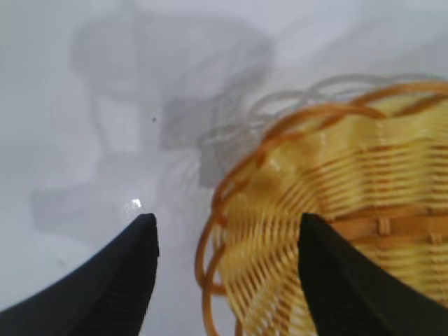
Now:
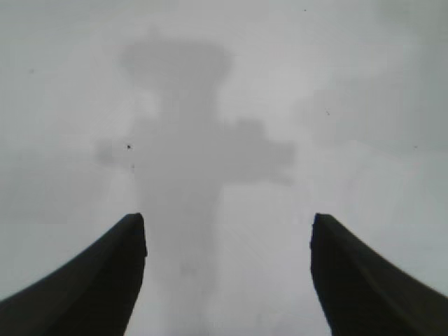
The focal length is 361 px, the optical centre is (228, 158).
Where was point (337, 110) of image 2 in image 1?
out of view
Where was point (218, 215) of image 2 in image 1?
out of view
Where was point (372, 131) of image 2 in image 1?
out of view
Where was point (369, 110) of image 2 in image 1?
out of view
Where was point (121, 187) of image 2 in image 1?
out of view
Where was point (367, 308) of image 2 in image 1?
on the gripper
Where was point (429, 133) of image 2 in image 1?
out of view
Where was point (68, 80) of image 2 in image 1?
out of view
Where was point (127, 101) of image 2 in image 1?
out of view
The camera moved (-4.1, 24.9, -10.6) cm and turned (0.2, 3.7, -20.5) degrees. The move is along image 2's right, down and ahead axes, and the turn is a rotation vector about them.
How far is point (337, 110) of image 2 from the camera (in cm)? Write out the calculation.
Match in image 1: out of view, so can't triangulate
Estimated depth ≈ 31.4 cm
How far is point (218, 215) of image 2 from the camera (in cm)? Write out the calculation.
Match in image 1: out of view, so can't triangulate
Estimated depth ≈ 33.6 cm
